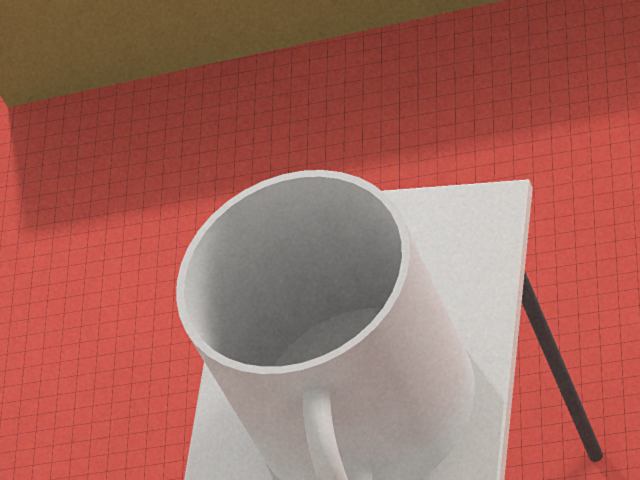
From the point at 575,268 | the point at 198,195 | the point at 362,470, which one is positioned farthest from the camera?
the point at 198,195

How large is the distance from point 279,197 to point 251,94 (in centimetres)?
40.9

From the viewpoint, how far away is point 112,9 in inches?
57.68

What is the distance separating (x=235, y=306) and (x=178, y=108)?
40.5cm

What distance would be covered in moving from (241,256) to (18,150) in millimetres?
440

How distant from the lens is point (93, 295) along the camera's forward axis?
1.44 m

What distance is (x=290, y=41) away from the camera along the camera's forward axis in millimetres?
1488

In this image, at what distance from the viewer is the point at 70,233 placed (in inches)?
57.60

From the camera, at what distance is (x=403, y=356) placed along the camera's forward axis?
3.410ft

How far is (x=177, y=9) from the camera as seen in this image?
1466 millimetres

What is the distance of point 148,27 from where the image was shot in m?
1.48

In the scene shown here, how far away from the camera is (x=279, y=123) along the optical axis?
1464 mm

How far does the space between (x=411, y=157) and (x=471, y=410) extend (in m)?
0.34

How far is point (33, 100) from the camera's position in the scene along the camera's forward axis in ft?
5.00

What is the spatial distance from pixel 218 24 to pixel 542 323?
341 mm

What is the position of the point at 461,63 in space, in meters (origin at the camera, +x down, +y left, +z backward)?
(-0.089, -0.072, -1.451)

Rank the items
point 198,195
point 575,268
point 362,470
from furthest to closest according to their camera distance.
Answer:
point 198,195, point 575,268, point 362,470

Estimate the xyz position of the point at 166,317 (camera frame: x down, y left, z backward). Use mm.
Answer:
(38, 76, -1413)

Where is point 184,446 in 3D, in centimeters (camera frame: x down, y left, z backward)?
(9.8, 6.5, -136.5)

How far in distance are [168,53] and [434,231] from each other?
14.73 inches

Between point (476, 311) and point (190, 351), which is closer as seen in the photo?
point (476, 311)

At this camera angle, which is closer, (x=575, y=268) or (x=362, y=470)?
(x=362, y=470)

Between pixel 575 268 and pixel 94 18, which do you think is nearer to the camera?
pixel 575 268
